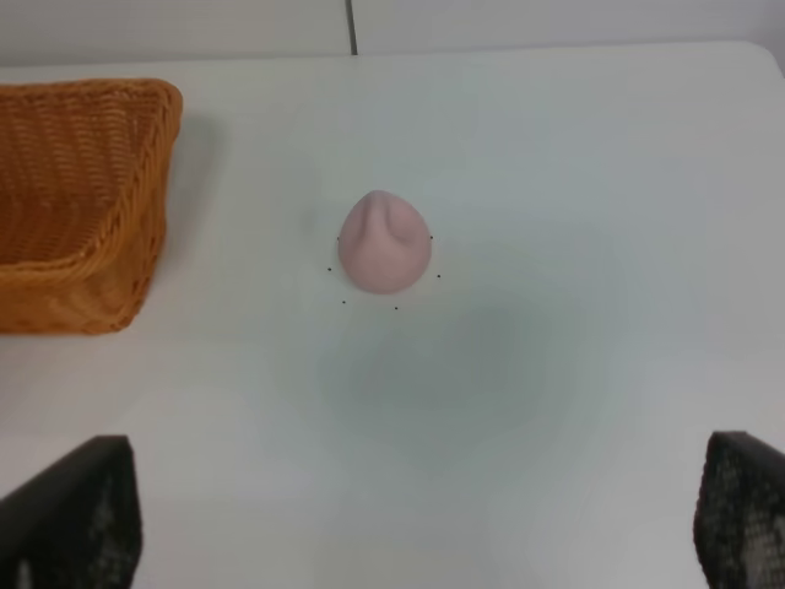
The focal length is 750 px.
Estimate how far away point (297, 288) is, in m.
0.501
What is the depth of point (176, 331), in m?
0.481
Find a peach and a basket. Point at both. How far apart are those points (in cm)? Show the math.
Peach: at (383, 242), depth ≈ 47.6 cm
Basket: at (80, 203), depth ≈ 56.9 cm
Difference across the image ≈ 23.3 cm
Depth difference = 56.9 − 47.6 = 9.3 cm
Total distance = √(difference across the image² + depth difference²) = √(23.3² + 9.3²) = 25.1 cm
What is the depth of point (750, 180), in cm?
55.6
